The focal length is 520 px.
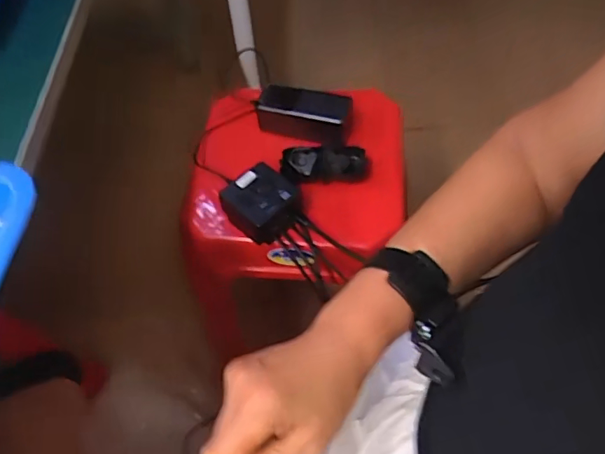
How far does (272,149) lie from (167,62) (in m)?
0.888

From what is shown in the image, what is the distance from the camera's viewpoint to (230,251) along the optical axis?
642 millimetres

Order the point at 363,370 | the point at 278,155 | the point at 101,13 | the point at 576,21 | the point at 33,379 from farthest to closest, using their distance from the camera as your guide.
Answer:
the point at 576,21, the point at 101,13, the point at 278,155, the point at 33,379, the point at 363,370

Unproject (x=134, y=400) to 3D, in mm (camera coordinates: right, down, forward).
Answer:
(-291, 299, 898)

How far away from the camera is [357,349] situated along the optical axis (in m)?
0.348

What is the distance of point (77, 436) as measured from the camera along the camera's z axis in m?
0.612

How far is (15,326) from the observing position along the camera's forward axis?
82.6 cm

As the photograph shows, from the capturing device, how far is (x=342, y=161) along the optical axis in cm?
67.8

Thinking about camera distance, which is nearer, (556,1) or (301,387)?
(301,387)

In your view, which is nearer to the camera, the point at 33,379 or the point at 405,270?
the point at 405,270

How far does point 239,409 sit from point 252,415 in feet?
0.035

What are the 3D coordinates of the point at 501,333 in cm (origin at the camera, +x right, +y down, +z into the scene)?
(11.9, 6.4, 31.1)

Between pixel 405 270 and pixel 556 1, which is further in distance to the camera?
pixel 556 1

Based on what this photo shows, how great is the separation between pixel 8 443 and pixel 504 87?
4.827 ft

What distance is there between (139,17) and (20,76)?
0.581m

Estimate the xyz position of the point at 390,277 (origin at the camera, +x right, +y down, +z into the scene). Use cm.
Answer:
(6.2, 3.5, 36.4)

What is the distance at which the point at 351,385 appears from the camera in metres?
0.334

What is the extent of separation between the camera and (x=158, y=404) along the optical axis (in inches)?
36.12

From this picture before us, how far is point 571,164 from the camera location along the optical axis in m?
0.356

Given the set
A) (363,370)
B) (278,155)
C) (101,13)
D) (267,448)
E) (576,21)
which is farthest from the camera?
(576,21)

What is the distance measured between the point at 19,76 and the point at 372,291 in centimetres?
70.5

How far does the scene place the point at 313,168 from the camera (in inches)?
26.43

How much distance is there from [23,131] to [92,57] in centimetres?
55.5
